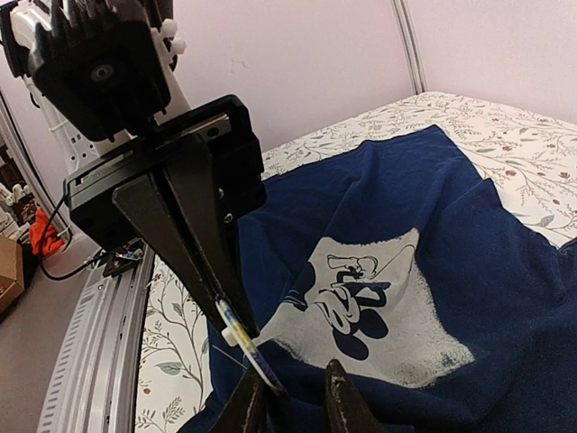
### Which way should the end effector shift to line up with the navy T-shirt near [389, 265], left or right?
right

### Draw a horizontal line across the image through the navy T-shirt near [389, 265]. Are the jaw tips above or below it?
below

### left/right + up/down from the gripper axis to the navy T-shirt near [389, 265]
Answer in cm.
right: 8.8 centimetres, down: 6.5 centimetres

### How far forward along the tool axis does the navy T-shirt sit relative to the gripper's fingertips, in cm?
15.5 centimetres

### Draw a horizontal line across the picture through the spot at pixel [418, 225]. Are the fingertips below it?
yes

